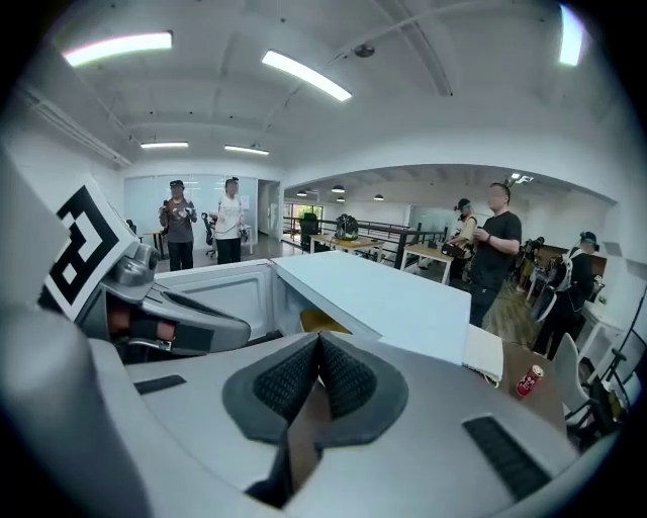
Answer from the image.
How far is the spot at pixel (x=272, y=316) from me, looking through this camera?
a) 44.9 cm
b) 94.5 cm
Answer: a
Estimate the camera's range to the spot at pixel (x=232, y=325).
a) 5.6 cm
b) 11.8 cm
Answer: b
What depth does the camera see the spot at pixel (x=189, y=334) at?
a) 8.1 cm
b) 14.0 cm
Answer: a
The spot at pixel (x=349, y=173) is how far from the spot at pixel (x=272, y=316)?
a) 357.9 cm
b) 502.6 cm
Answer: a
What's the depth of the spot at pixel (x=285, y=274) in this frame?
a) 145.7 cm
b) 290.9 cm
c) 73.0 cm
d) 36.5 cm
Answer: d
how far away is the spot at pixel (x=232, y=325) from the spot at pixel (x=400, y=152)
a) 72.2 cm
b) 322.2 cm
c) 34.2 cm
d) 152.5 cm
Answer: b
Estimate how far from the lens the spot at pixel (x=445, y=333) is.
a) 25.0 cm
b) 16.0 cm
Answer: b
